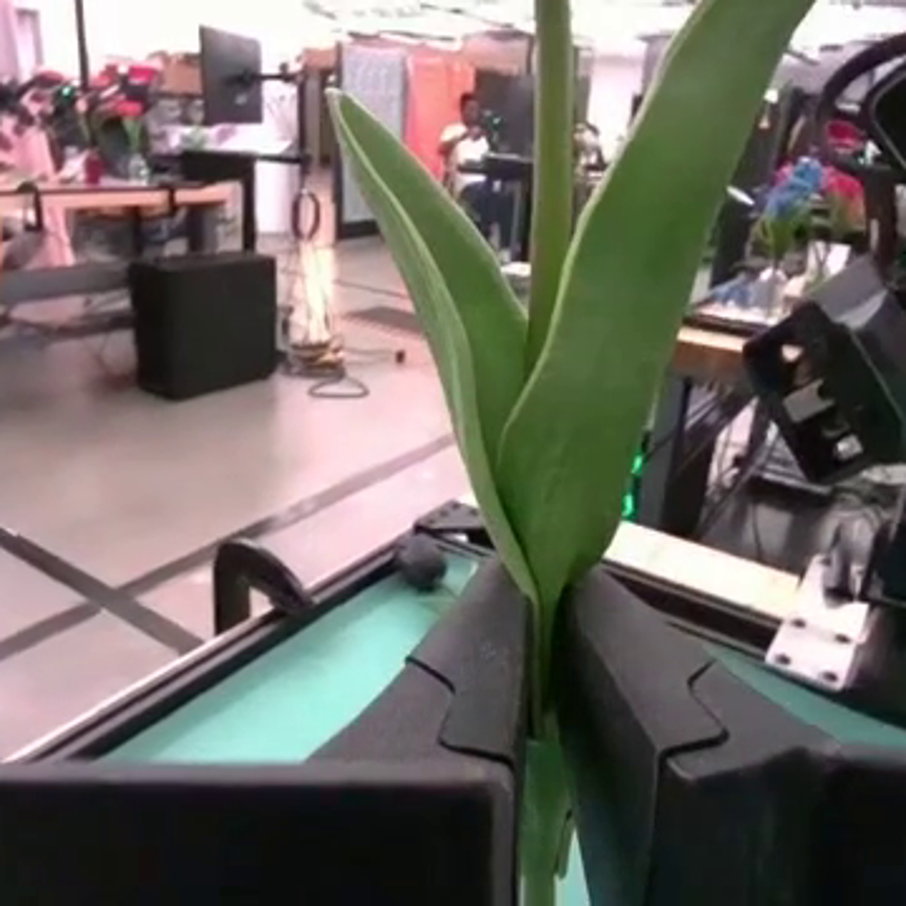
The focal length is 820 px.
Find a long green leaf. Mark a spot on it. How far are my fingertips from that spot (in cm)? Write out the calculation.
Where the fingertips would meet: at (541, 602), depth ≈ 11.0 cm
Long green leaf: at (575, 429), depth ≈ 9.4 cm
Forward = object depth - fingertip depth = 9.4 - 11.0 = -1.6 cm
Right of the fingertips ≈ 0.2 cm
Down from the fingertips ≈ -2.3 cm
Distance = √(forward² + right² + down²) = √((-1.6)² + 0.2² + (-2.3)²) = 2.8 cm
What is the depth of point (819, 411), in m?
0.253
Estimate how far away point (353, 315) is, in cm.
521.5
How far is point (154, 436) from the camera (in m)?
3.190
